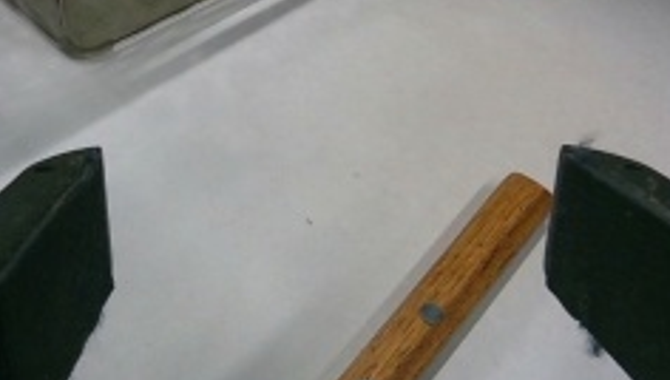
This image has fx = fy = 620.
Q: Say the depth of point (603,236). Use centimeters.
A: 8.9 cm
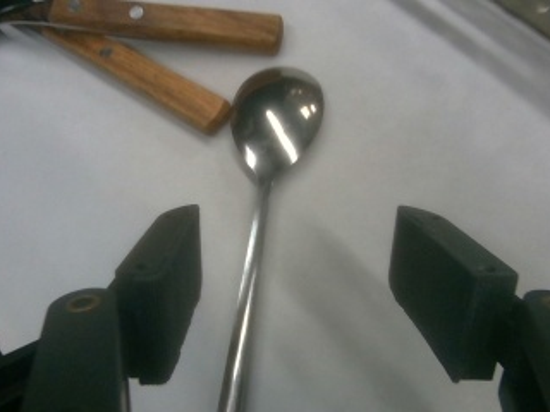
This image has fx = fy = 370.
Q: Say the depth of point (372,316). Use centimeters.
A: 13.4 cm
